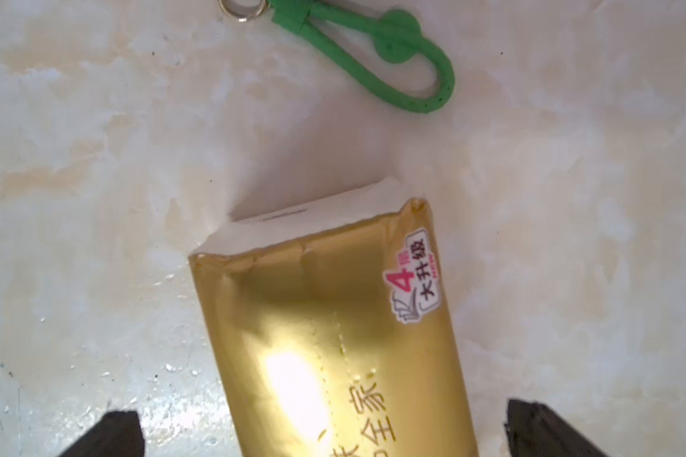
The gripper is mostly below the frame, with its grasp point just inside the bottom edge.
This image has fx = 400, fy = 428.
How far to the side of the end effector does the gold tissue pack lie?

Right 0.3 cm

How far in front of the tool tip does the gold tissue pack sit along the tool axis, ignoring sideways offset?

~3.1 cm

